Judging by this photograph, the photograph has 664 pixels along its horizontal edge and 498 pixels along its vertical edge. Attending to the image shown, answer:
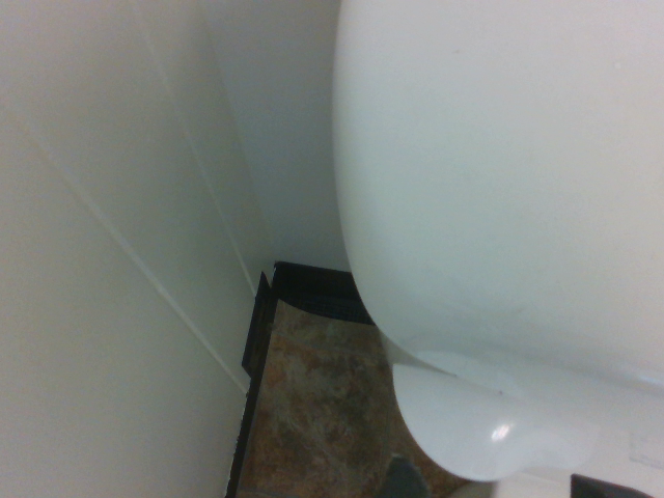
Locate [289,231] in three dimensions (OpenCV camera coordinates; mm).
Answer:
(-52, -24, 791)

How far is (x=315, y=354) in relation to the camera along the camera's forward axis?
2.937 feet

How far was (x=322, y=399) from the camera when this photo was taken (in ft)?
2.84

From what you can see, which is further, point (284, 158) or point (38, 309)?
point (284, 158)

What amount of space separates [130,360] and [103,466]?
73 mm

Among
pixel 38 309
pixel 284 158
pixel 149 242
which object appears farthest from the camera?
pixel 284 158

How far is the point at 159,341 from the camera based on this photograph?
507mm

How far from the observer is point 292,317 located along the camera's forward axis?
3.014ft

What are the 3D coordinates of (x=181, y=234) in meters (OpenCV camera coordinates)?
(-0.126, -0.013, 0.526)

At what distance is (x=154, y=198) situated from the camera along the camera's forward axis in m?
0.47

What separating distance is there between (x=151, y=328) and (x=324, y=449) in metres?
0.42

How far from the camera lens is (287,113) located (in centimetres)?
59.1

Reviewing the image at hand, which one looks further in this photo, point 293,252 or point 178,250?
point 293,252

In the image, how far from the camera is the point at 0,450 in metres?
0.31

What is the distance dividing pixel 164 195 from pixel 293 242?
13.28 inches

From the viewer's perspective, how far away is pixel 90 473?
413mm

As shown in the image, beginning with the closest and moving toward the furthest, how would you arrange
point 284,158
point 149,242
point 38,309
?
1. point 38,309
2. point 149,242
3. point 284,158

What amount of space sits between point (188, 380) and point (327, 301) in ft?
1.19

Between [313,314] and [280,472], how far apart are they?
0.726ft

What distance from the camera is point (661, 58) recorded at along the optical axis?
7.02 inches

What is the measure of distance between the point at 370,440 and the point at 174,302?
1.377 feet

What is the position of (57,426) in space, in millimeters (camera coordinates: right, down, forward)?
(-157, 102, 365)
